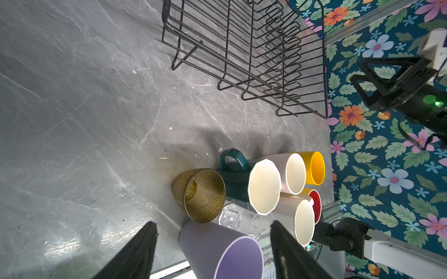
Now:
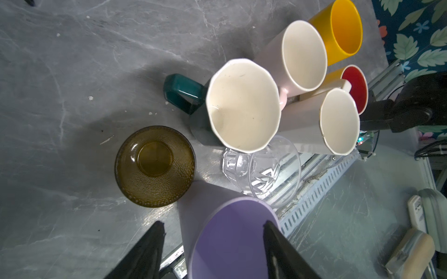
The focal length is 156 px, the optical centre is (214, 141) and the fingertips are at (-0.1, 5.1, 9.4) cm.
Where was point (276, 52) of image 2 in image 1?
[282, 162]
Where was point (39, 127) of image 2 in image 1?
[135, 128]
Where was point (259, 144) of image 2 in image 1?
[264, 211]
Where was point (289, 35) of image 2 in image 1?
[291, 158]
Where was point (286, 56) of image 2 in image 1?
[288, 169]
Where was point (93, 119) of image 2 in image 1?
[165, 141]
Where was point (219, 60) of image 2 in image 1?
[244, 144]
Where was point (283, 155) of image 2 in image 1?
[263, 228]
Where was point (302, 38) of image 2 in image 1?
[296, 163]
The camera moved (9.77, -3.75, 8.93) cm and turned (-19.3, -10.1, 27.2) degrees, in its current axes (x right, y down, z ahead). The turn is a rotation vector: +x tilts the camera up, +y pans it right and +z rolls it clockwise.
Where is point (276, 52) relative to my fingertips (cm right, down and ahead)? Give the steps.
Match in image 1: (282, 162)
Lens distortion: small
Corrected for the turn = (282, 162) rotated by (19.3, 10.1, -27.2) degrees = (311, 64)
Disparity in x = 311 - 276 = 35 px
Pixels from centre = 311 - 214 = 97 px
Depth = (focal length * move right - pixels from centre * move ahead) / disparity = (156 * 9.77 - 97 * 8.93) / 35 = (1524.12 - 866.21) / 35 = 657.91 / 35 = 18.8 cm
Right of the camera ≈ 7.4 cm
Down from the camera ≈ -10.1 cm
From the fingertips = (right, down, depth) - fingertips = (7.4, -10.1, 18.8) - (-0.1, 5.1, 9.4) = (7.5, -15.2, 9.4) cm
If I closed now, would that point be between the fingertips? no
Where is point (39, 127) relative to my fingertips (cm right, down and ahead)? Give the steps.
Match in image 1: (135, 128)
Lens distortion: small
Corrected for the turn = (135, 128) rotated by (19.3, 10.1, -27.2) degrees = (154, 108)
Disparity in x = 154 - 39 = 115 px
Pixels from centre = 154 - 214 = -60 px
Depth = (focal length * move right - pixels from centre * move ahead) / disparity = (156 * 9.77 - (-60) * 8.93) / 115 = (1524.12 - (-535.8)) / 115 = 2059.92 / 115 = 17.9 cm
Right of the camera = (x - centre x) * depth / focal length = (39 - 214) * 17.9 / 156 = -20.1 cm
Down from the camera = (y - centre y) * depth / focal length = (127 - 141) * 17.9 / 156 = -1.6 cm
From the fingertips = (right, down, depth) - fingertips = (-20.1, -1.6, 17.9) - (-0.1, 5.1, 9.4) = (-20.0, -6.7, 8.5) cm
If I closed now, would that point be between the fingertips? no
